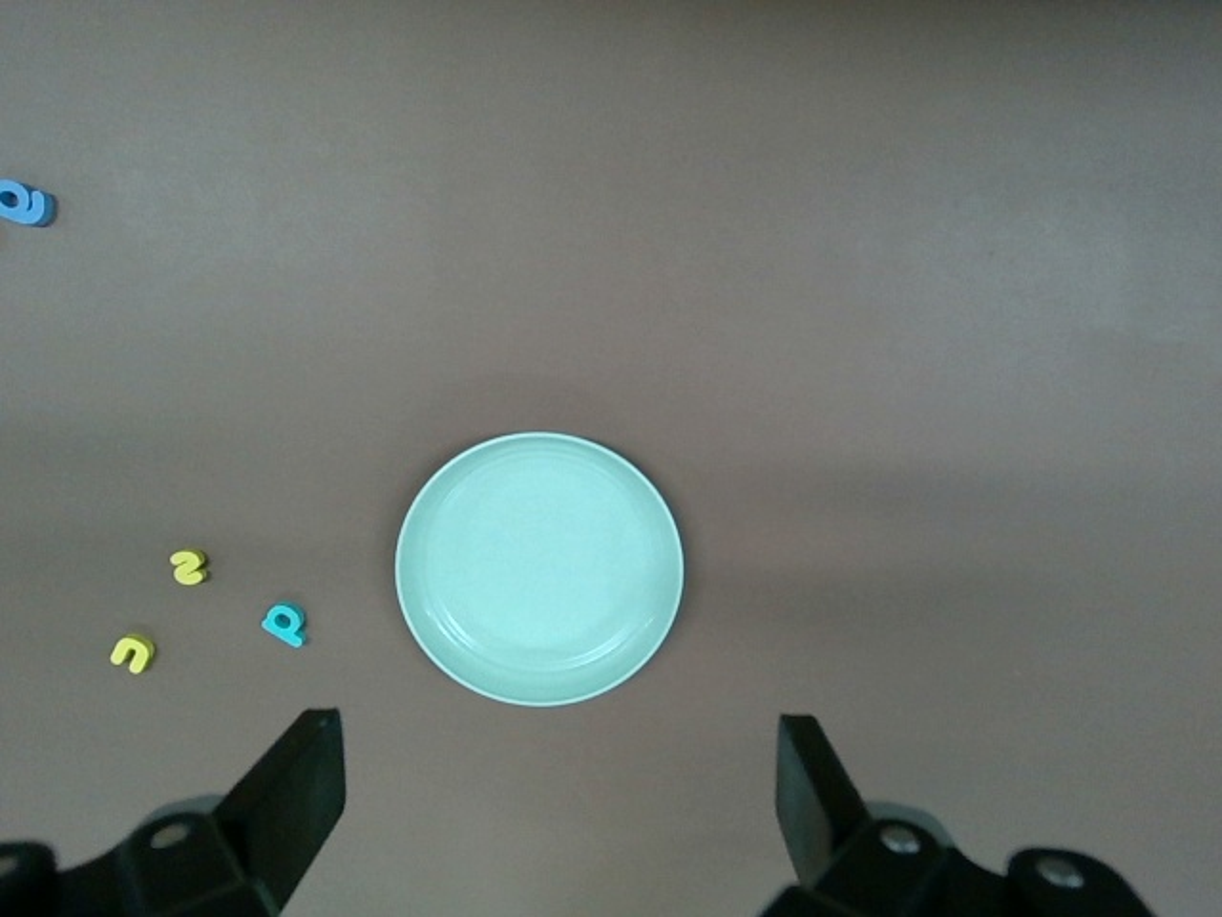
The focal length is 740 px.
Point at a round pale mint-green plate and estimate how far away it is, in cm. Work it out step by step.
Position in the image: (541, 553)
Opposite edges: (396, 569), (682, 569)
Size in pixels = 682 - 396 = 286 px
Actual size: about 19.8 cm
Distance = focal length * actual size / size in pixels = 740 * 19.8 / 286 = 51.2 cm
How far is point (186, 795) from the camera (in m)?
0.559
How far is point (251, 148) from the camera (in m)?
0.474
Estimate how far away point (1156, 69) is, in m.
0.485
